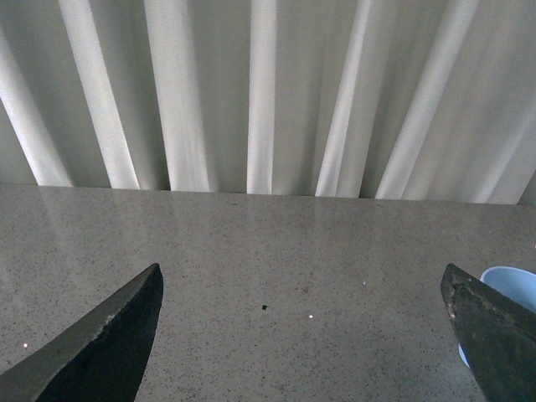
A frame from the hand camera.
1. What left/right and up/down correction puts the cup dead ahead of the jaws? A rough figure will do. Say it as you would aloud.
right: twenty-five centimetres; down: eighteen centimetres
